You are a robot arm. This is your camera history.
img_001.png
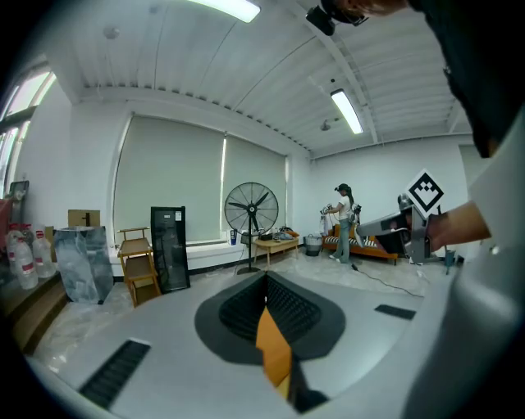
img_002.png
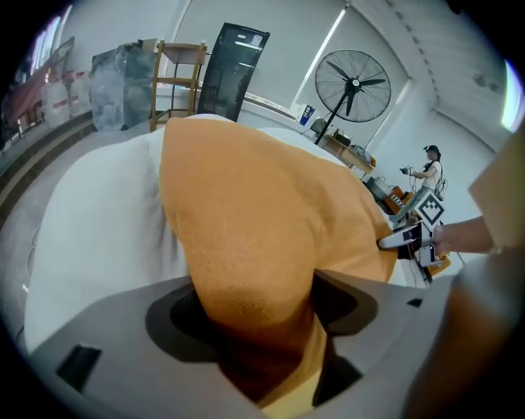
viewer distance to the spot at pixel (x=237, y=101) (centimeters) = 87
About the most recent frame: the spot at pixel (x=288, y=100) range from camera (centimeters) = 134
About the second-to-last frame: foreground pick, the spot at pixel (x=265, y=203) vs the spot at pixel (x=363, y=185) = spot at pixel (x=265, y=203)
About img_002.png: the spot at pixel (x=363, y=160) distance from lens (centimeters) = 137
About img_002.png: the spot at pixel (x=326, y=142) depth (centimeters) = 153
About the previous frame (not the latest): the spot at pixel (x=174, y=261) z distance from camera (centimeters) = 119
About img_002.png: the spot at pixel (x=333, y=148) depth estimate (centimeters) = 141
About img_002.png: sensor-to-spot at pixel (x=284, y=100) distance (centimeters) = 134
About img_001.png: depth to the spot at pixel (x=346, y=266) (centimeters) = 190
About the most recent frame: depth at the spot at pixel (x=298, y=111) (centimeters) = 144
